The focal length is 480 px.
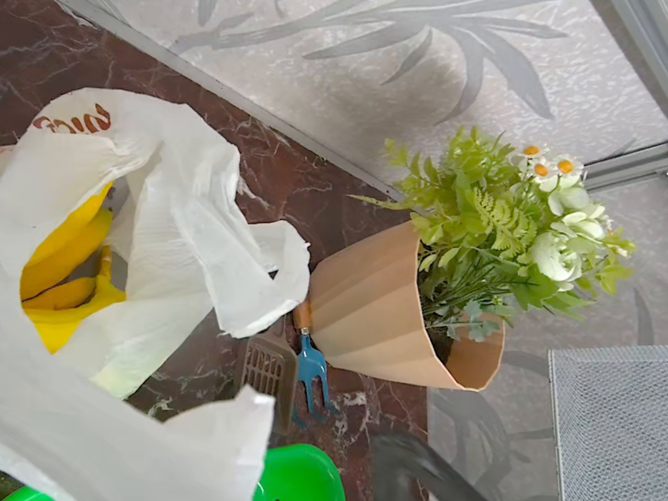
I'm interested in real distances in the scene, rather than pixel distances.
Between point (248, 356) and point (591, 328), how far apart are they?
53.5cm

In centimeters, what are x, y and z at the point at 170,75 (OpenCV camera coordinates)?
(-20.1, -20.0, 56.1)

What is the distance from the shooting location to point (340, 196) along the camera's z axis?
2.568 ft

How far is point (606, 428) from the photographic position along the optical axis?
0.72 meters

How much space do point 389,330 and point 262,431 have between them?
0.49 m

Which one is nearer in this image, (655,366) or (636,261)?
(655,366)

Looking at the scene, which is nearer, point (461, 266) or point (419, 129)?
point (461, 266)

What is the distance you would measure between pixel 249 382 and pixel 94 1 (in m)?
0.46

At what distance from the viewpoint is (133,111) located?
265 mm

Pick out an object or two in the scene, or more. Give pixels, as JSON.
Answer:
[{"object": "banana", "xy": [72, 244]}]

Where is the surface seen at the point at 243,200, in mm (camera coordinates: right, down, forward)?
(-123, -61, 621)

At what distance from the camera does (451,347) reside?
0.69m

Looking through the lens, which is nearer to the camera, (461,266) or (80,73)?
(80,73)

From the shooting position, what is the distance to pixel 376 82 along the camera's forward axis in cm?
68.2

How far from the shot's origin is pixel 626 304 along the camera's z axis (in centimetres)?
81.3

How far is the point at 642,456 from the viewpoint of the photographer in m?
0.73

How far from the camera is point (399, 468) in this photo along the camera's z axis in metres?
0.17

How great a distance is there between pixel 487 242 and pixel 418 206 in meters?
0.09
